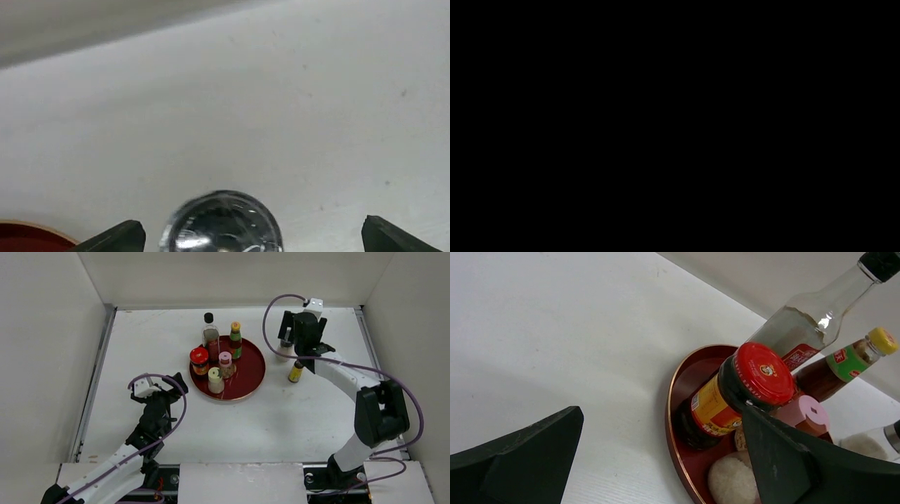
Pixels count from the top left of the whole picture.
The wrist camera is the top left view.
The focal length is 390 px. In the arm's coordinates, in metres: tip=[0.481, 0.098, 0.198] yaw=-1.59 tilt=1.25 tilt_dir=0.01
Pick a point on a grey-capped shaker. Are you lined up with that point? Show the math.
Grey-capped shaker: pixel (224, 250)
Where the gripper would land, going straight down: (264, 250)
Gap right in the image ≈ -0.020 m
Gap up in the image ≈ 0.000 m
Image right, in the arm's axes = (cos(yaw), sin(yaw)) = (cos(-1.59), sin(-1.59)) = (-0.019, -1.000)
Image up, in the arm's axes = (-sin(yaw), cos(yaw)) = (1.000, -0.019)
Move = gap right × image right + gap up × image up = -0.020 × (-0.019, -1.000) + 0.000 × (1.000, -0.019) = (0.000, 0.020) m
Target = tip + move = (0.481, 0.098) + (0.000, 0.020) = (0.481, 0.118) m
Distance to move = √(0.000² + 0.020²) = 0.02000 m
Lined up (within 0.02 m)? 0.02000 ≥ 0.02, so no
